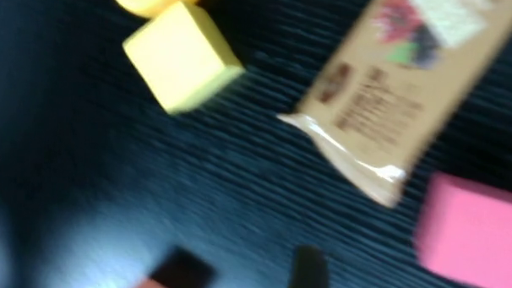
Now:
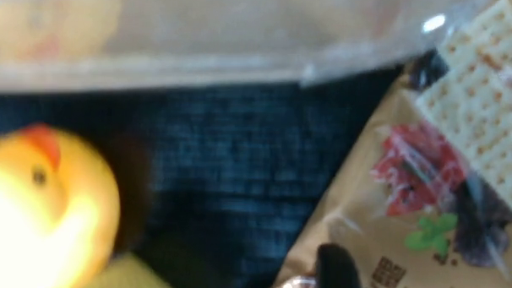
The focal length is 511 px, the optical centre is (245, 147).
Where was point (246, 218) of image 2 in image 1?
[274, 9]
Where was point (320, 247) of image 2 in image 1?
on the gripper
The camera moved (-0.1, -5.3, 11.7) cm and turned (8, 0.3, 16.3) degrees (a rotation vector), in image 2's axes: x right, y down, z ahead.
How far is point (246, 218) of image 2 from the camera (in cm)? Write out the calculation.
Match in image 1: (274, 9)
Lens distortion: small
Corrected for the turn = (274, 9) rotated by (-8, -0.3, -16.3) degrees = (242, 80)
Shift in y = 80 - 218 = -138 px
Pixels from centre = 80 - 147 = -67 px
Depth = (focal length * move down - pixels from centre * move ahead) / shift = (511 * (-5.3) - (-67) * 11.7) / (-138) = (-2708.3 - (-783.9)) / (-138) = -1924.4 / (-138) = 13.9 cm
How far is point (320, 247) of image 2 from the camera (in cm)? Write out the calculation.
Match in image 1: it moves with the camera, so can't triangulate
Depth by eye ≈ 11.3 cm
